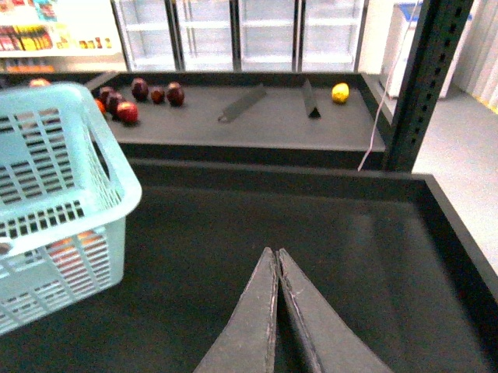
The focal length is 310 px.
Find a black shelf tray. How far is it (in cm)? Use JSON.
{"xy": [311, 225], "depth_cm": 68.3}
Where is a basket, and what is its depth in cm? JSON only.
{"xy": [63, 195], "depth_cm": 52.9}
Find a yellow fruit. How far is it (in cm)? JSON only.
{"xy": [340, 92], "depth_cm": 123.6}
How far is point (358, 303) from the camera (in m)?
0.523
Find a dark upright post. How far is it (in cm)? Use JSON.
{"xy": [424, 86], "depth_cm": 60.6}
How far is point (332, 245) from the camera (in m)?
0.633
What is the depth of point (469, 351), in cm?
45.3
